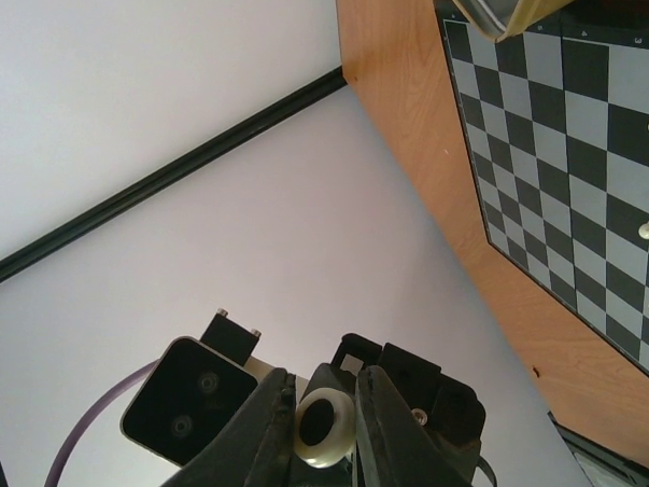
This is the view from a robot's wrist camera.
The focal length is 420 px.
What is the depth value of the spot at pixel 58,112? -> Somewhere near 578 millimetres.
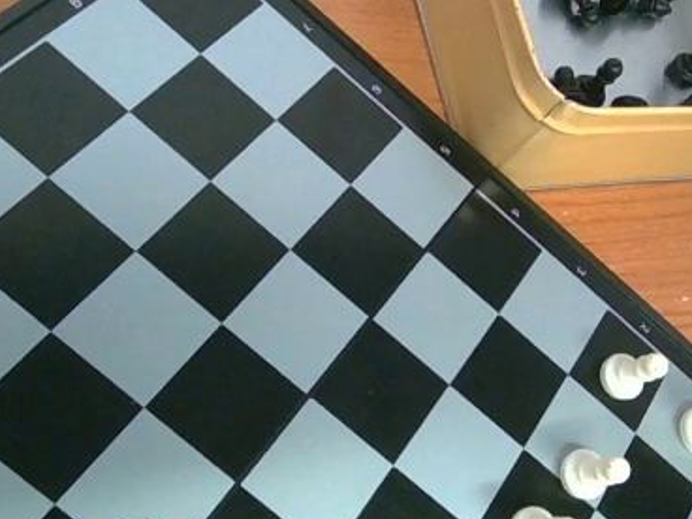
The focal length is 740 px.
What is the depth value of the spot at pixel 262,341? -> Somewhere near 215 millimetres.
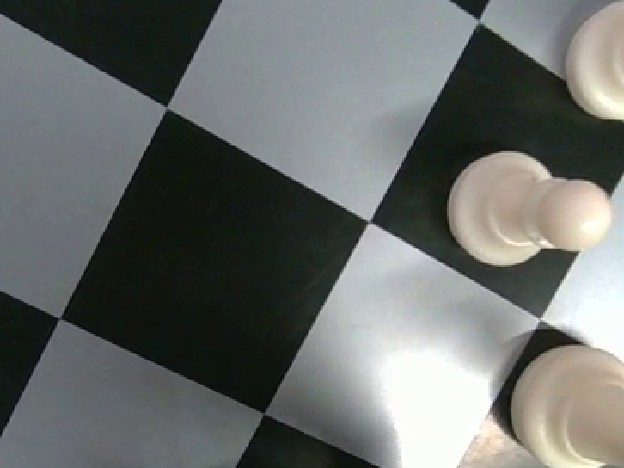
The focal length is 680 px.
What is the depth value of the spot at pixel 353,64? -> Somewhere near 94 millimetres.
